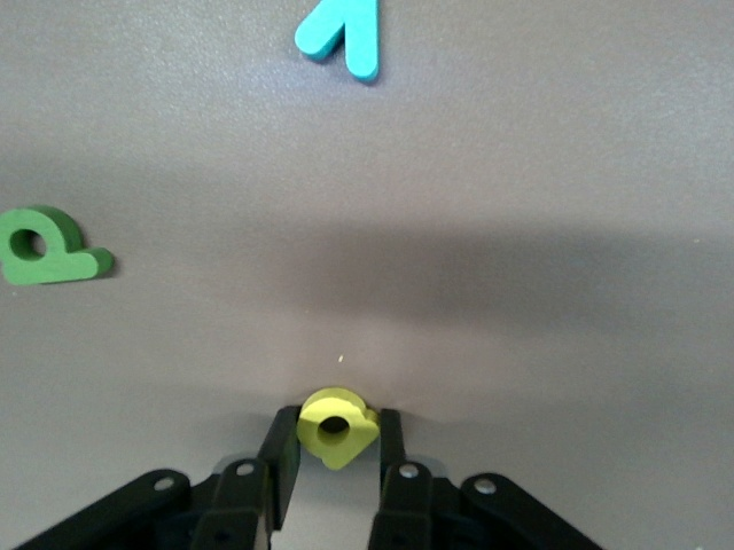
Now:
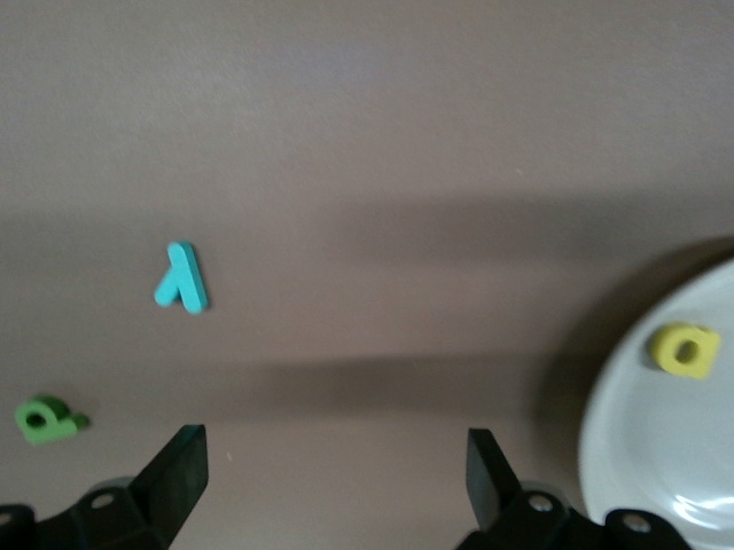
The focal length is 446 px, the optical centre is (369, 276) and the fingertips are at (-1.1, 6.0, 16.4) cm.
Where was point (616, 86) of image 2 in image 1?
out of view
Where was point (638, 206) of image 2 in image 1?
out of view
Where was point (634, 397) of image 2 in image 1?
out of view
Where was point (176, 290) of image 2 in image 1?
[339, 28]
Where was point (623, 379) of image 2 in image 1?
out of view
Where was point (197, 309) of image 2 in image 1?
[366, 70]
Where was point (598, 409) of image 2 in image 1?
out of view
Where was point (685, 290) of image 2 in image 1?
out of view
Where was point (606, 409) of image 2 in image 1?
out of view
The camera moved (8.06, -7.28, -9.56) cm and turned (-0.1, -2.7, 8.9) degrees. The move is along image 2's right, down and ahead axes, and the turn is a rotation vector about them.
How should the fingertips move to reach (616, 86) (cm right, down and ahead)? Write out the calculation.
Same point in image 1: out of view, so can't triangulate
Depth ≈ 18.8 cm
Right of the camera = (x - centre x) × depth / focal length = (616 - 369) × 18.8 / 446 = 10.4 cm
Down from the camera = (y - centre y) × depth / focal length = (86 - 276) × 18.8 / 446 = -8.0 cm
From the fingertips = (right, down, depth) - fingertips = (10.4, -8.0, 18.8) - (-1.1, 6.0, 16.4) = (11.5, -14.0, 2.4) cm
If I closed now, would that point be between the fingertips? no
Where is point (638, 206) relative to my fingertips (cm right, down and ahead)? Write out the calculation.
Same point in image 1: out of view, so can't triangulate
Depth ≈ 20.0 cm
Right of the camera ≈ 12.2 cm
Down from the camera ≈ -3.2 cm
From the fingertips = (right, down, depth) - fingertips = (12.2, -3.2, 20.0) - (-1.1, 6.0, 16.4) = (13.3, -9.2, 3.6) cm
If I closed now, would that point be between the fingertips? no
